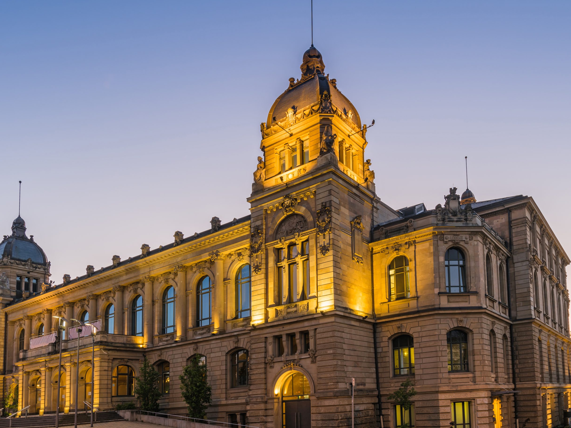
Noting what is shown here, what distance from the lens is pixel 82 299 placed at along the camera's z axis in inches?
2765

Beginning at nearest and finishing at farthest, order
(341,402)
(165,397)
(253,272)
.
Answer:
(341,402) → (253,272) → (165,397)

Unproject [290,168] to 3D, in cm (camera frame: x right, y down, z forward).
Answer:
(34, -338, 4913)

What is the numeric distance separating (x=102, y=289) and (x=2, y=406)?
24.9 metres

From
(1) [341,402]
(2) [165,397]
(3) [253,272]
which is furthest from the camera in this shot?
(2) [165,397]

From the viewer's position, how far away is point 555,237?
2405 inches

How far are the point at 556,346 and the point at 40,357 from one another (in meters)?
47.7

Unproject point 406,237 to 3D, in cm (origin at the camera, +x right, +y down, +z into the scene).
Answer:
(826, 160, 4496)

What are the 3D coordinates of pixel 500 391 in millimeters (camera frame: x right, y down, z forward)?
(13571, 11198, 41868)

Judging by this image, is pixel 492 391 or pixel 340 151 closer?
pixel 492 391

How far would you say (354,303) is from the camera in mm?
44334

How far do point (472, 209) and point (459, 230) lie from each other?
2560 mm

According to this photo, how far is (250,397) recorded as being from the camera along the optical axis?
45.7 metres

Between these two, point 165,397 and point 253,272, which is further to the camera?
point 165,397

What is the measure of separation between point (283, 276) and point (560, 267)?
33095mm

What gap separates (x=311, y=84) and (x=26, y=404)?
44.3 m

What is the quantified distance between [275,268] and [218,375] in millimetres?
11140

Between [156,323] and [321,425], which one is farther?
[156,323]

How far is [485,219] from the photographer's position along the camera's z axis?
52.3 m

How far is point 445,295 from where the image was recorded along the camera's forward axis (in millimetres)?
42571

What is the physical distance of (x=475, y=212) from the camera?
157 feet

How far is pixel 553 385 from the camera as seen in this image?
50764 mm

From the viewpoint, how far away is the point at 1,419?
5727 cm
